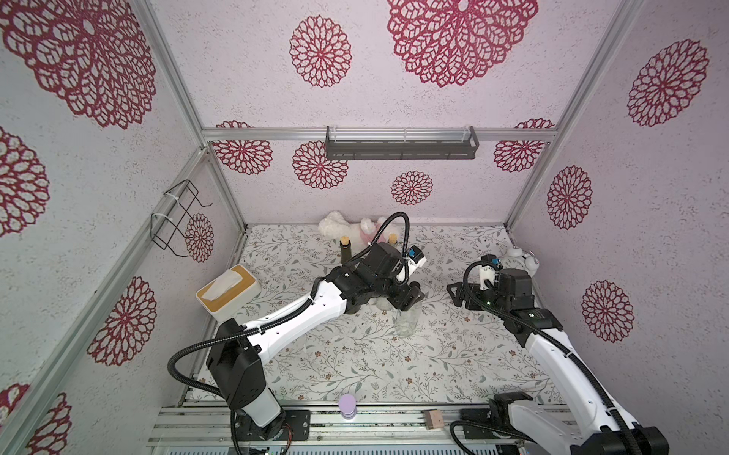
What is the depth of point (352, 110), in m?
0.903
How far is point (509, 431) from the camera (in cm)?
63.0
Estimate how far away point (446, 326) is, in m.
0.942
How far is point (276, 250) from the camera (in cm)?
115.2
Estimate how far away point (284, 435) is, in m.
0.738
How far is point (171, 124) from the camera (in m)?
0.832
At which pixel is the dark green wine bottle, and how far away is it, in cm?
(346, 249), 74.4 cm
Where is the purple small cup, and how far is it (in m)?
(347, 402), 0.706 m
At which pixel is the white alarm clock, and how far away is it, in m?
(527, 261), 0.963 m
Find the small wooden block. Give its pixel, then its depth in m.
(433, 419), 0.743 m
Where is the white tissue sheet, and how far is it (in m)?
(226, 280), 0.989 m
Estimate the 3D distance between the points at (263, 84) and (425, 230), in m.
0.798
